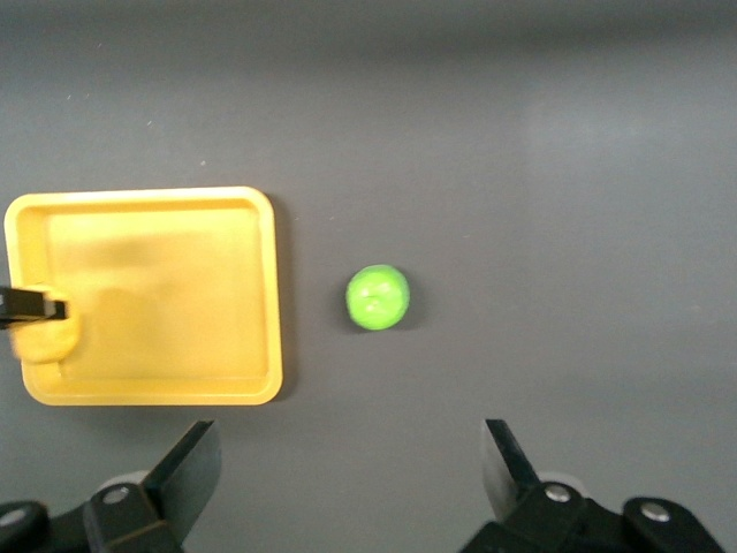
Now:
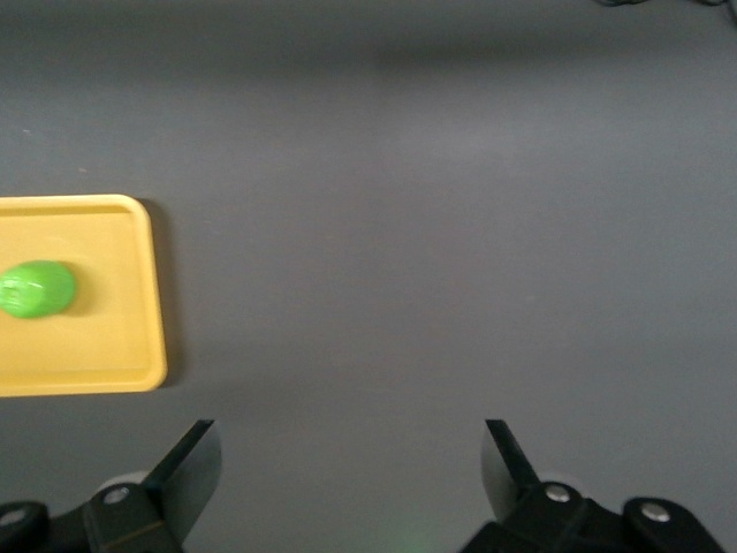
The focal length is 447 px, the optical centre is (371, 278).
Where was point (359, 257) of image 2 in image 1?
[502, 258]
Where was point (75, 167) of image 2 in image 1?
[197, 160]
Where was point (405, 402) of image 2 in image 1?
[549, 426]
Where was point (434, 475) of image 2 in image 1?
hidden
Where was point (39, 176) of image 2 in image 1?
[160, 170]
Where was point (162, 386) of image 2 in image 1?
[275, 400]
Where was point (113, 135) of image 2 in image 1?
[238, 125]
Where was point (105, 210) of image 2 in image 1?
[226, 205]
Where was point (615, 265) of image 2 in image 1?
out of view
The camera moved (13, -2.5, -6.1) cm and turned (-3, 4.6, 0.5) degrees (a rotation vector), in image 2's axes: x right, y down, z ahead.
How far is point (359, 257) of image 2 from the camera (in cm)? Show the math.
In image 1: (502, 258)
Lens distortion: small
With the camera's turn undone = (502, 258) rotated by (3, -4.6, -0.5) degrees = (464, 234)
Disparity in x = 464 - 359 = 105 px
Pixels from centre = 464 - 371 = 93 px
Depth = (focal length × move right - pixels from centre × move ahead) / disparity = (447 × 13 - 93 × (-6.1)) / 105 = (5811 - (-567.3)) / 105 = 6378.3 / 105 = 60.7 cm
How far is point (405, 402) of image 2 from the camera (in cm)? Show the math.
In image 1: (549, 426)
Lens distortion: small
With the camera's turn undone = (549, 426) rotated by (3, -4.6, -0.5) degrees = (507, 395)
Disparity in x = 507 - 405 = 102 px
Pixels from centre = 507 - 371 = 136 px
Depth = (focal length × move right - pixels from centre × move ahead) / disparity = (447 × 13 - 136 × (-6.1)) / 102 = (5811 - (-829.6)) / 102 = 6640.6 / 102 = 65.1 cm
